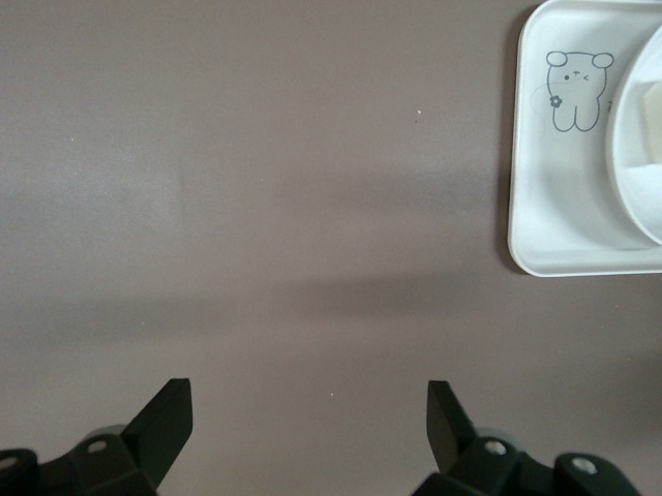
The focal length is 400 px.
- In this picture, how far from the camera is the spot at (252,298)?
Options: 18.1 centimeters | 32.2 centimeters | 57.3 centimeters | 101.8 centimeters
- 32.2 centimeters
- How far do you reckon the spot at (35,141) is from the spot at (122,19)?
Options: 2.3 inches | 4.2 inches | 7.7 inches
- 4.2 inches
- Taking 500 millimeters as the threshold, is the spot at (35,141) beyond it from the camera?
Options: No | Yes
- No
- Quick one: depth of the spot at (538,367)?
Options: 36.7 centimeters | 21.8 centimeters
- 36.7 centimeters
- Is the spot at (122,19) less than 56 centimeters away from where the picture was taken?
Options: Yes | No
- Yes
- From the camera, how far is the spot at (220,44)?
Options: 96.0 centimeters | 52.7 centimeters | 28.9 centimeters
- 28.9 centimeters
